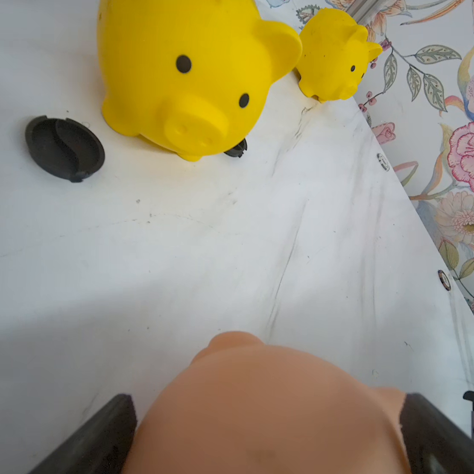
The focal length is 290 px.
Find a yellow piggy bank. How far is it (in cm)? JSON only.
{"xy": [194, 59], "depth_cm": 14.0}
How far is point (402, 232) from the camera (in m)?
0.50
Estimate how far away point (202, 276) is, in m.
0.19
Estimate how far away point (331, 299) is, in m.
0.27
